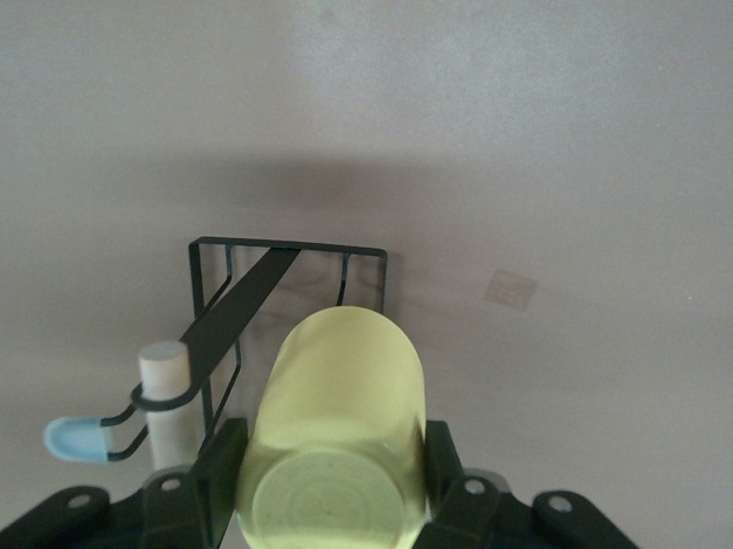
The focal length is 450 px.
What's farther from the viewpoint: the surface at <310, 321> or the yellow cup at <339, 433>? the surface at <310, 321>
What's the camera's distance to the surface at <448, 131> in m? 0.271 metres
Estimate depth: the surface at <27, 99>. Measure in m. 0.284 metres
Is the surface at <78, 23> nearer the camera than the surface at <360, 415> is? no
